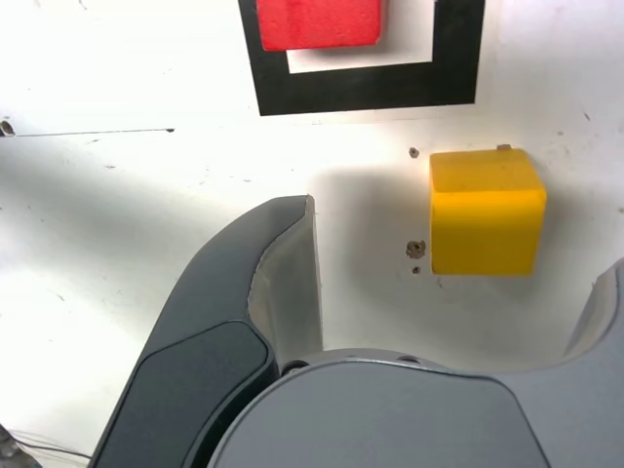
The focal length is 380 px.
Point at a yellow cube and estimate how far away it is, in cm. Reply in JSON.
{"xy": [487, 211], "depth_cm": 14.3}
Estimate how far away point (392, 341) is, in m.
0.253
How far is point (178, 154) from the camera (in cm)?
21.0
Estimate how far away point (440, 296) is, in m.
0.223
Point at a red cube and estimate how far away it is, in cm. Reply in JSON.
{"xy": [317, 20], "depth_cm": 12.0}
